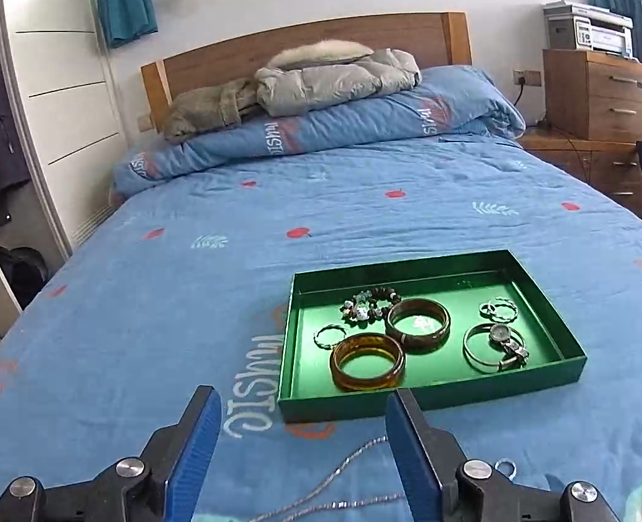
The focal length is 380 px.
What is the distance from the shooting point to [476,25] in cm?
150.3

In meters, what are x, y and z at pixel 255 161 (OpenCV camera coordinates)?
(-0.232, -0.362, 1.332)

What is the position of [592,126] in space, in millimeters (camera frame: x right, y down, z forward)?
(1249, -645, 1343)

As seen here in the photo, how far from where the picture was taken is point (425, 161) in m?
1.027

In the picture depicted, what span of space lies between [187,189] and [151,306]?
26.51 inches

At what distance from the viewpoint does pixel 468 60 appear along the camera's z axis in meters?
1.534

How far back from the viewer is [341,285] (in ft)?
1.666

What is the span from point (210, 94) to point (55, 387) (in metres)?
1.204

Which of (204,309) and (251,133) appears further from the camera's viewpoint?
(251,133)

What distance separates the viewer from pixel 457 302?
0.450m

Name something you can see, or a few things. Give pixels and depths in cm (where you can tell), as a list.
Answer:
- silver chain (337,504)
- watch (508,344): 35.6 cm
- green tray (425,403)

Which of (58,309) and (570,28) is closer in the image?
(58,309)

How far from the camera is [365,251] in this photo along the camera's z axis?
0.606 m

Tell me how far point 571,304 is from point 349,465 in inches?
13.56

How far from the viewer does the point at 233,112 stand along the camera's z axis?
126.2 centimetres

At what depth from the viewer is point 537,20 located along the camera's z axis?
1450 millimetres

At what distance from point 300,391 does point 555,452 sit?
0.249m

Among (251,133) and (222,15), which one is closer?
(251,133)
